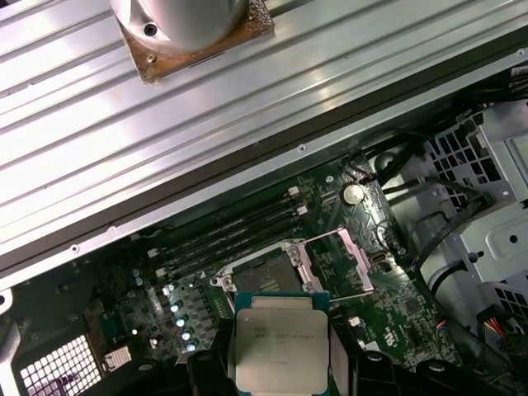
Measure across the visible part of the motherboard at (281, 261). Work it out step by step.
Physical size ≈ 29.1 cm
Opposite edges: (87, 258), (403, 263)
Size in pixels = √((403 - 87)² + (263 - 258)²) = 316 px
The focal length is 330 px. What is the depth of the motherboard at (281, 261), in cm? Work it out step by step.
Depth = focal length × physical size / size in pixels = 330 × 29.1 / 316 = 30.4 cm
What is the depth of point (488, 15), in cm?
35.2
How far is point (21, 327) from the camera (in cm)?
19.6
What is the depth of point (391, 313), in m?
0.318
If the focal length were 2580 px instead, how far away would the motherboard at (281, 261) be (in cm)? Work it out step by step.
Depth = focal length × physical size / size in pixels = 2580 × 29.1 / 316 = 237.6 cm
